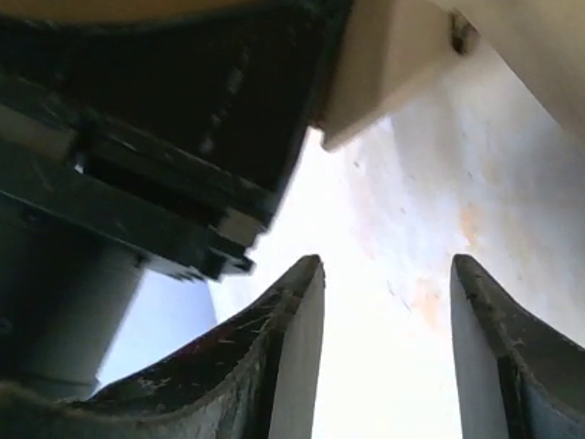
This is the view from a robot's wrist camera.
Need to know the nearer one: point x=389, y=314 or point x=491, y=247. Point x=491, y=247.
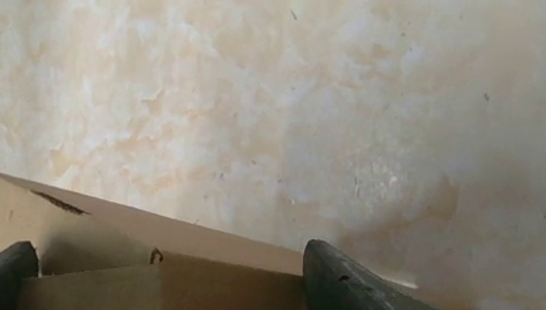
Need to know the nearer one: point x=288, y=293 or point x=4, y=190. Point x=288, y=293.
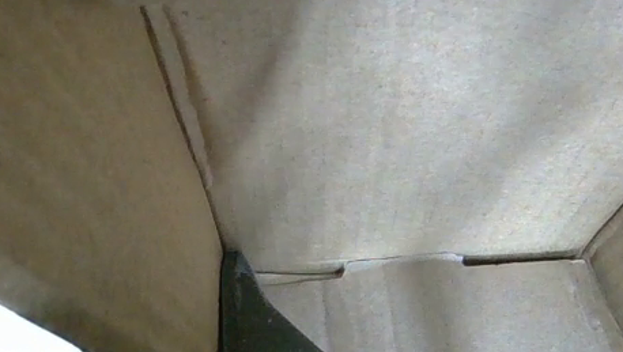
Need to know the nearer one: point x=276, y=0 or point x=430, y=140. Point x=276, y=0.
